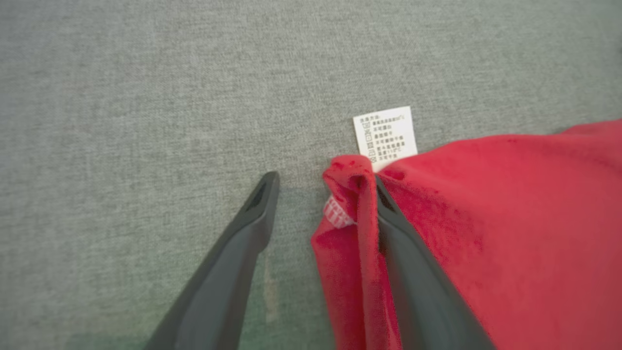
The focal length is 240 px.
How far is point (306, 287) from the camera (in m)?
0.088
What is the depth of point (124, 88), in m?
0.099
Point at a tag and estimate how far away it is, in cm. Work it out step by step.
Pixel: (386, 133)
Endpoints: (381, 111), (391, 161)
Size in pixels = √((391 - 381)² + (161 - 111)²) = 51 px
True size ≈ 2.4 cm
Distance = focal length × true size / size in pixels = 240 × 2.4 / 51 = 11.3 cm
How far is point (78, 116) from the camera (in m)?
0.094
